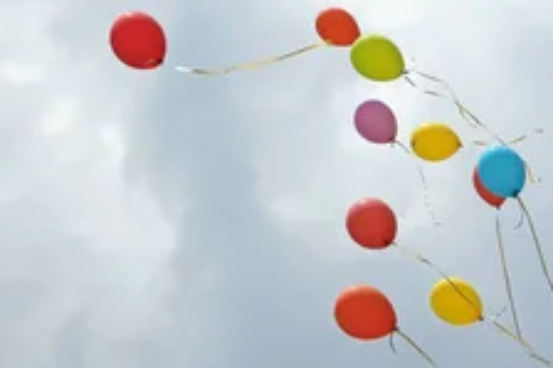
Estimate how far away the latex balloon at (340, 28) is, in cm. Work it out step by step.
Edges: (314, 28), (360, 28)
Actual size: about 30.3 cm
Apparent size = 360 - 314 = 46 px
Focal length: about 1500 px
Depth = focal length * actual size / apparent size = 1500 * 30.3 / 46 = 988.0 cm
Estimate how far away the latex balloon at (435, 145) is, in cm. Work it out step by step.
Edges: (409, 143), (462, 143)
Actual size: about 34.9 cm
Apparent size = 462 - 409 = 53 px
Depth = focal length * actual size / apparent size = 1500 * 34.9 / 53 = 987.7 cm
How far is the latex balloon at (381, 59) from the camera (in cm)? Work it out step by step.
Edges: (350, 58), (404, 59)
Actual size: about 33.9 cm
Apparent size = sqrt((404 - 350)^2 + (59 - 58)^2) = 54 px
Depth = focal length * actual size / apparent size = 1500 * 33.9 / 54 = 941.7 cm
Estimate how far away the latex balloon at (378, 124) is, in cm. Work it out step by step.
Edges: (375, 99), (375, 144)
Actual size: about 30.0 cm
Apparent size = 144 - 99 = 45 px
Depth = focal length * actual size / apparent size = 1500 * 30.0 / 45 = 1000.0 cm
